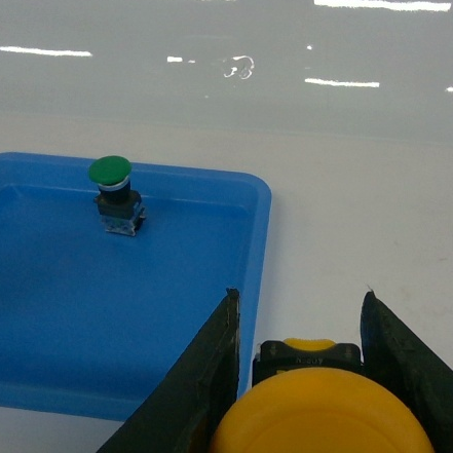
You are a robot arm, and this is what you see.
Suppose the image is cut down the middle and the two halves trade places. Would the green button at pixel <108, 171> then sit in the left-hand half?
No.

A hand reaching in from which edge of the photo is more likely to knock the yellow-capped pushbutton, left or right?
Right.

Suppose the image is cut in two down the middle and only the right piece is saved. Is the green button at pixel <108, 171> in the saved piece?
No.

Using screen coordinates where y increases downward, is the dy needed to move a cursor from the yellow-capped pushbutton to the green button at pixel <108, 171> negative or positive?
Negative.

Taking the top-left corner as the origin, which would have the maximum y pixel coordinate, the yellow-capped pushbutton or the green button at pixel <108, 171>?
The yellow-capped pushbutton.

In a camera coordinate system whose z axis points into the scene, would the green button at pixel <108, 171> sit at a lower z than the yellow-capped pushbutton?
No.

